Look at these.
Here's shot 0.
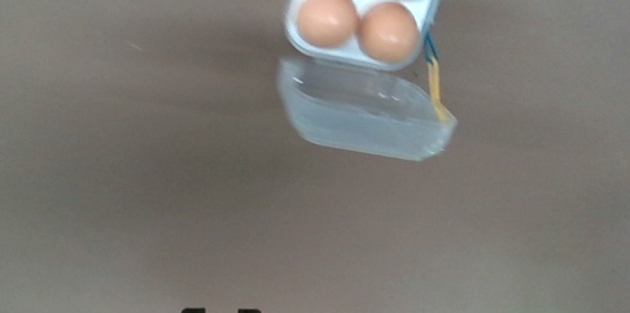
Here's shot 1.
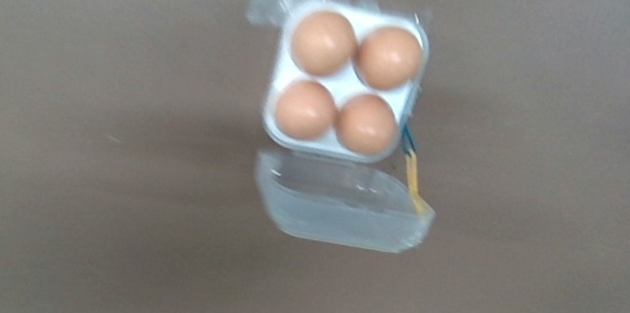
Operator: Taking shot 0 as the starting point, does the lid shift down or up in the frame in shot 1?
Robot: down
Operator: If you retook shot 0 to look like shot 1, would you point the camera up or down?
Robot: up
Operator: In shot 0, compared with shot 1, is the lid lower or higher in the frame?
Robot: higher
